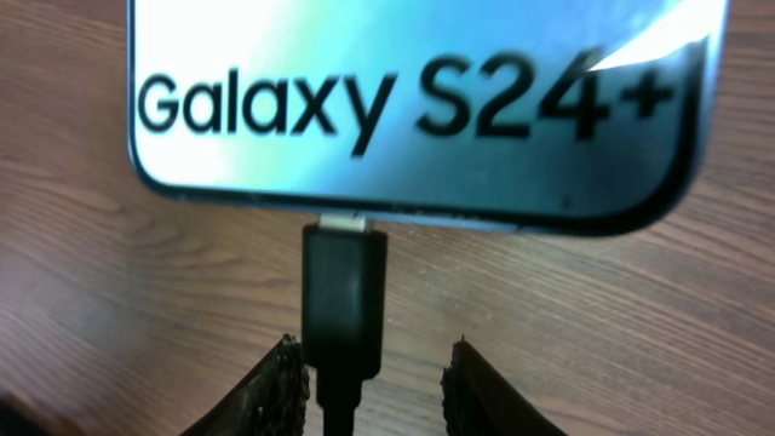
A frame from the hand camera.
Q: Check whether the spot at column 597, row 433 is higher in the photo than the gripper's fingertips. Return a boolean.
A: False
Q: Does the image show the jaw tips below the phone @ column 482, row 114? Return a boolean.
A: True
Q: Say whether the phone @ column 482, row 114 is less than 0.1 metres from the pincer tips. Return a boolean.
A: True
